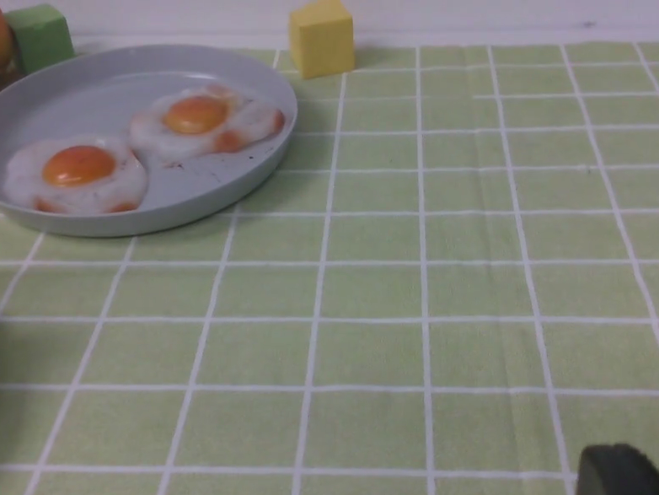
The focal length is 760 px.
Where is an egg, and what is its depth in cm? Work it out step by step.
Pixel: (76, 175)
Opposite edges: (6, 174), (147, 174)
Apparent span = 147 - 6 = 141 px
Real span ≈ 7.8 cm
Depth = focal length · real span / apparent span = 760 · 7.8 / 141 = 42.0 cm
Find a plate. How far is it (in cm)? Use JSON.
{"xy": [83, 95], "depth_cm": 48.7}
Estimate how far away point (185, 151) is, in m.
0.429
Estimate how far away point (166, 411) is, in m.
0.300
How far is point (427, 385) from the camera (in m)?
0.302
